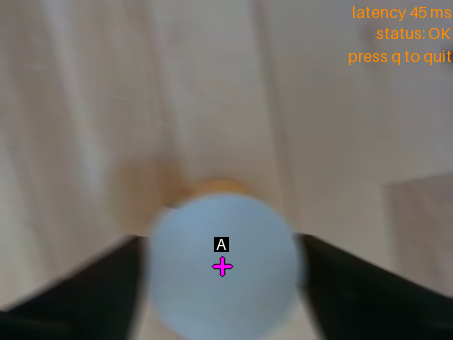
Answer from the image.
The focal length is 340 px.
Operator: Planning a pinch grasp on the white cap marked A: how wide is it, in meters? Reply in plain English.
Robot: A grasp on the white cap marked A requires a jaw opening of about 0.049 m.
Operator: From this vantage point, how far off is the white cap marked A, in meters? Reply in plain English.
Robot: Measured from the camera, the white cap marked A is 0.101 m away.
